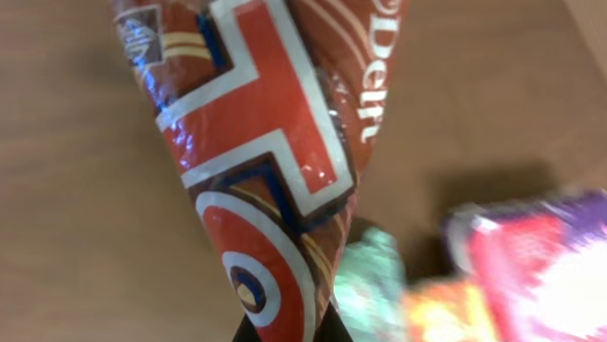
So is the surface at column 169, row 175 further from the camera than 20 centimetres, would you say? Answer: yes
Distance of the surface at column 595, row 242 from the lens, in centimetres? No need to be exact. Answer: 28 centimetres
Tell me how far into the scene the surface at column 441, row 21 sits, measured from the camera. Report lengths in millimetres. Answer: 357 millimetres
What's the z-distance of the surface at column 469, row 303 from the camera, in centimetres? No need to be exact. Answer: 26 centimetres
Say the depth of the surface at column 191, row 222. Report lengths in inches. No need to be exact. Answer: 10 inches
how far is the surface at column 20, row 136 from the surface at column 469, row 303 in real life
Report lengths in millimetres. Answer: 318 millimetres
